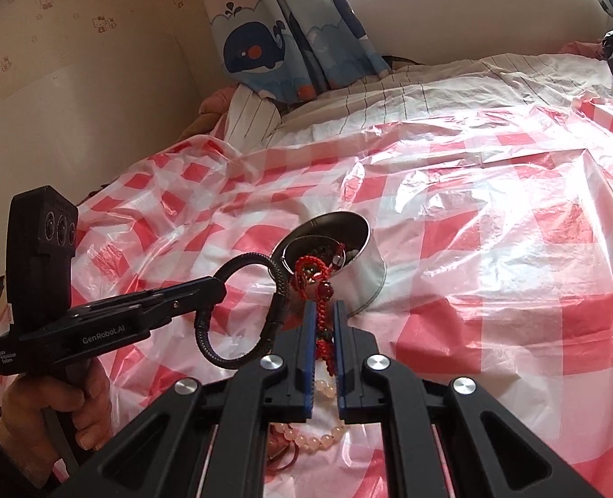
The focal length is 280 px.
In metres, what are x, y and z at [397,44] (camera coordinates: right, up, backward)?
(0.309, 0.729, -0.742)

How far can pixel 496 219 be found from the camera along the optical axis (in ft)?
0.664

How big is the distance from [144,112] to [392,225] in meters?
1.094

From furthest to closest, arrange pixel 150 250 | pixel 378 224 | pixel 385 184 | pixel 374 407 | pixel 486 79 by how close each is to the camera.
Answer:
1. pixel 486 79
2. pixel 150 250
3. pixel 385 184
4. pixel 378 224
5. pixel 374 407

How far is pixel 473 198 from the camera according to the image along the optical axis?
239 mm

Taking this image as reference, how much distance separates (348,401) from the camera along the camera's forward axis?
6.8 centimetres

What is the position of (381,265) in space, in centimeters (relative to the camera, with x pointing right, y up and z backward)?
(6.5, -1.4, -23.3)

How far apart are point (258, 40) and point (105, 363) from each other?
3.333ft

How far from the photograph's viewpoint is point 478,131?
0.352 meters

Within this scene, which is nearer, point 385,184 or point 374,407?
point 374,407

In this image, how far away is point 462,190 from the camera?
25.8 centimetres

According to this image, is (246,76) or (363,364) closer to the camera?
(363,364)

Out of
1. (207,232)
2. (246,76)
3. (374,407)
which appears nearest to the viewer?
(374,407)

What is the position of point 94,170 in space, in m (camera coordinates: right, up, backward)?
(-0.744, 0.262, -0.718)

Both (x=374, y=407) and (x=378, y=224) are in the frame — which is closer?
(x=374, y=407)

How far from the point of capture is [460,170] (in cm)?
28.9

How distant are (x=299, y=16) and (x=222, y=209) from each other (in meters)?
0.720

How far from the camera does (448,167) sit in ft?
1.003

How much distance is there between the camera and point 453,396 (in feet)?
0.198

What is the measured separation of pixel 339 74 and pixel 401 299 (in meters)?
0.853

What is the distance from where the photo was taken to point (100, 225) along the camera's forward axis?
389 millimetres

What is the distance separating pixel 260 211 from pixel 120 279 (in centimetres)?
26.1

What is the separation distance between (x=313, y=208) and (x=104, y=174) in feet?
2.824
